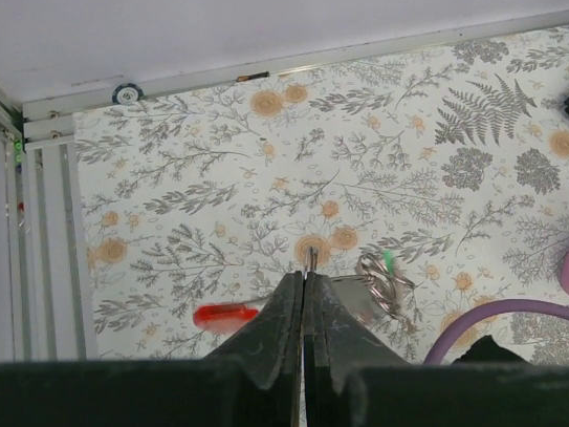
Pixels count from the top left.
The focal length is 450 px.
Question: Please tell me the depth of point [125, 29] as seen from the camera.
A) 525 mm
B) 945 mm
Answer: A)

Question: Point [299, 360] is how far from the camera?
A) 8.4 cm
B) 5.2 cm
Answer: A)

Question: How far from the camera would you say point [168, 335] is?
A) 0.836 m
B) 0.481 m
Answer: B)

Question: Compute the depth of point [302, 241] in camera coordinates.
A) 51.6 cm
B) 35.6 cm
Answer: A)

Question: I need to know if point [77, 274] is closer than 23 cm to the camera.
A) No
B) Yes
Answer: A)

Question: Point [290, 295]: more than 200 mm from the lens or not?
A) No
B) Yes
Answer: A)

